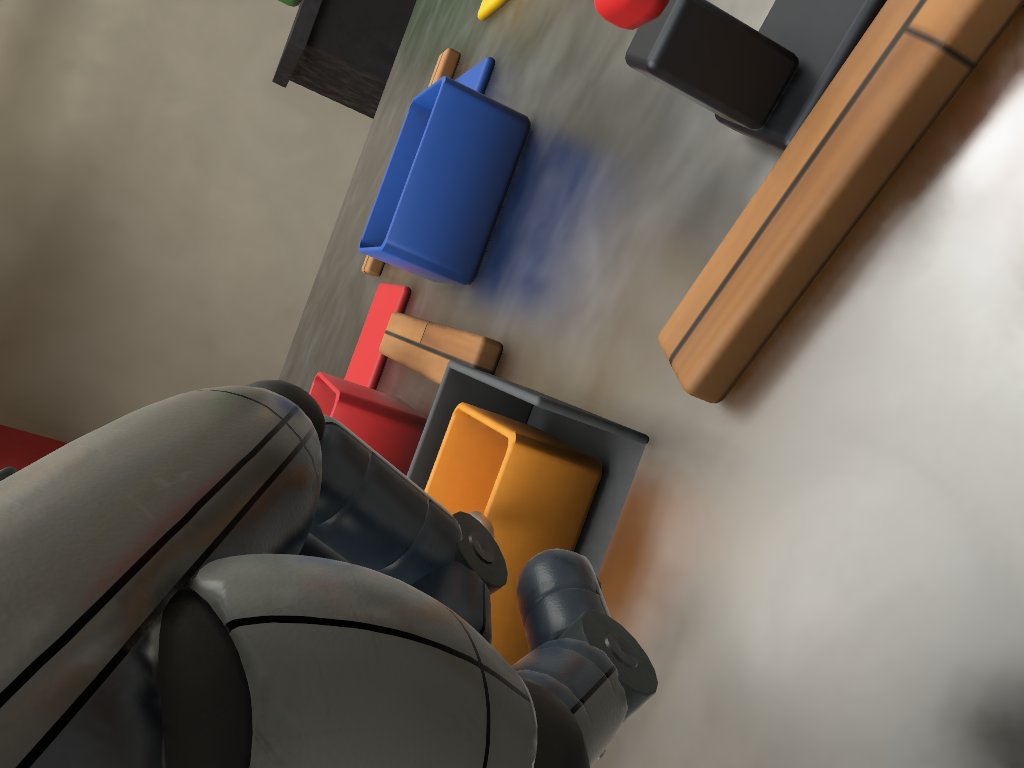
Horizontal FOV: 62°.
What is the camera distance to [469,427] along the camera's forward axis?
0.32 m

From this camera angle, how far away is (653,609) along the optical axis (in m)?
0.23

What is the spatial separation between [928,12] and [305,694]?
19.3cm

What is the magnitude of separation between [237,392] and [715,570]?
0.453ft

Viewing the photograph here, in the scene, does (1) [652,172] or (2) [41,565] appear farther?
(1) [652,172]

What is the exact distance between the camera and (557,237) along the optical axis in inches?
15.13

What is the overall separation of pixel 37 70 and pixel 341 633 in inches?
143.43

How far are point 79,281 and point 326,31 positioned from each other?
175.8 cm

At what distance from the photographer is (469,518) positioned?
157mm

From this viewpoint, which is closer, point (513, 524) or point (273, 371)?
point (513, 524)

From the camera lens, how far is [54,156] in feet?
10.32

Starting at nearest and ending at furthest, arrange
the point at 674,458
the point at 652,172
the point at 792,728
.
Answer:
the point at 792,728 → the point at 674,458 → the point at 652,172

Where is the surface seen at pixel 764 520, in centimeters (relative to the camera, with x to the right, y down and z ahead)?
(6.0, 3.2, 20.4)

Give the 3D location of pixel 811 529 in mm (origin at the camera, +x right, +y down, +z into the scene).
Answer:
(66, 32, 189)

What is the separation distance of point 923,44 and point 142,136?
3.50 m

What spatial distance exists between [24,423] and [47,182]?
0.90 m

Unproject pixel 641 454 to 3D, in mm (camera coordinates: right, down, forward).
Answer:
(40, 22, 262)

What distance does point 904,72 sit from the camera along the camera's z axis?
0.626 ft

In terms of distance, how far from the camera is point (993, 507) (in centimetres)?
15.2

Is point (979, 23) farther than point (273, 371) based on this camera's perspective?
No

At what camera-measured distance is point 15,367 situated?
3198 mm

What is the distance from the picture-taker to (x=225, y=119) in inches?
130.92

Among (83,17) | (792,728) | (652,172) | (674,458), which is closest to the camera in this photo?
(792,728)
